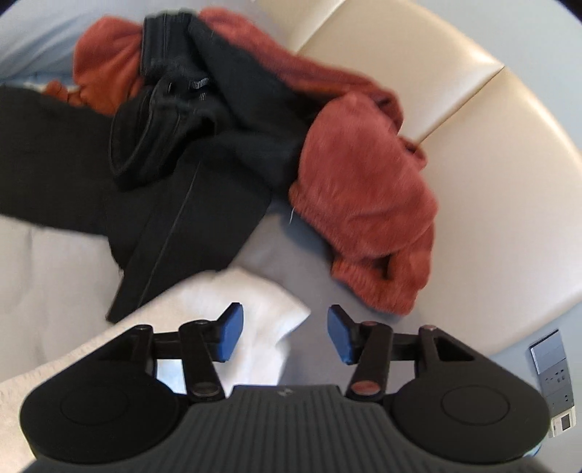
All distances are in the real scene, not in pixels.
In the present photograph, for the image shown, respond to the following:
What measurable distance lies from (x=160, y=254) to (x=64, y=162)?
0.576ft

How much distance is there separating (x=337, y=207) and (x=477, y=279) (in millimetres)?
371

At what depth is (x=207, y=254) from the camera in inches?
10.38

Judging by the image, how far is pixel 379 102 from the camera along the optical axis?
0.288 m

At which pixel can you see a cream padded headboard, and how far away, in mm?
[473, 127], 389 mm

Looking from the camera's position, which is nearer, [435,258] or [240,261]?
[240,261]

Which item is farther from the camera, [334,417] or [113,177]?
[113,177]

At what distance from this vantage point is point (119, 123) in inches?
10.34

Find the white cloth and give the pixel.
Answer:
(262,313)

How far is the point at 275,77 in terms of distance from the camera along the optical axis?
291 mm

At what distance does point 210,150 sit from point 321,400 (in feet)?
0.852

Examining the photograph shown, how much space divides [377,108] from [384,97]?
0.074ft

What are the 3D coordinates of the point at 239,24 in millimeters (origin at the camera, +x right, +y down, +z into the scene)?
(-59, -276, 254)

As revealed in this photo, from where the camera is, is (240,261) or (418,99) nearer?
(240,261)

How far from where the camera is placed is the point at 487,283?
0.404 meters

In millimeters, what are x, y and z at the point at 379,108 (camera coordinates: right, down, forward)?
(112, -165, 286)

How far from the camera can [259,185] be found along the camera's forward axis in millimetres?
271

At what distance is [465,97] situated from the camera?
387 millimetres

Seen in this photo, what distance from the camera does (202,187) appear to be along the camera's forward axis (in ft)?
0.864
